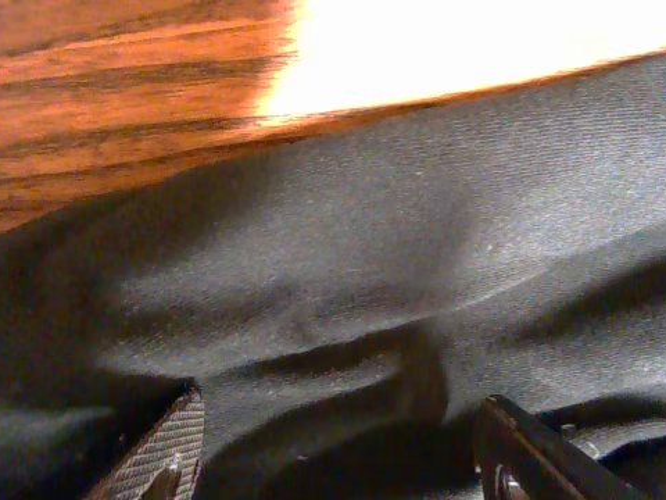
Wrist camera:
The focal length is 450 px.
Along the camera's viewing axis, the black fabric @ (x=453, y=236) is 9.7 cm out.
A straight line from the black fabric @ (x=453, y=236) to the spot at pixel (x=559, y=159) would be 2.7 cm long.
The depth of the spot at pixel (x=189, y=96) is 8.0 cm.
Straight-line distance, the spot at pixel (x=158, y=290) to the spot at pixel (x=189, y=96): 3.7 cm.
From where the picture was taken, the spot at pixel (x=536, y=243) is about 10.2 cm away.
